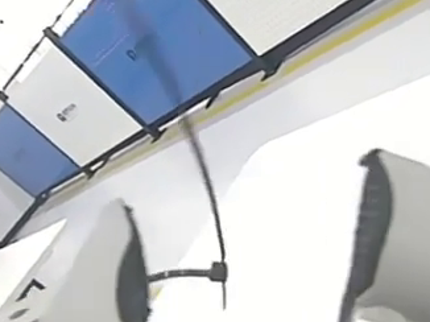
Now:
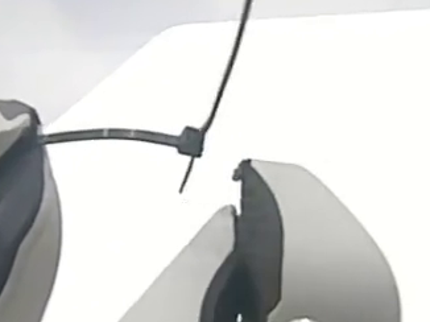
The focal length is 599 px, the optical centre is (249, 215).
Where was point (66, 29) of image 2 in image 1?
[188, 176]
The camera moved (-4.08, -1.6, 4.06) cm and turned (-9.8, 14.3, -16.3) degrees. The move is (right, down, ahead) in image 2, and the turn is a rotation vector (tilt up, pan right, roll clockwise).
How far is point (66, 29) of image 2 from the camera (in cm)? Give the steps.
Match in image 1: (188, 176)
Lens distortion: small
Without the rotation = (188, 176) rotated by (9.8, -14.3, 16.3) degrees = (58, 27)
Parallax in x = 58 − 66 = -8 px, too small to triangulate
Depth by eye ≈ 256.6 cm
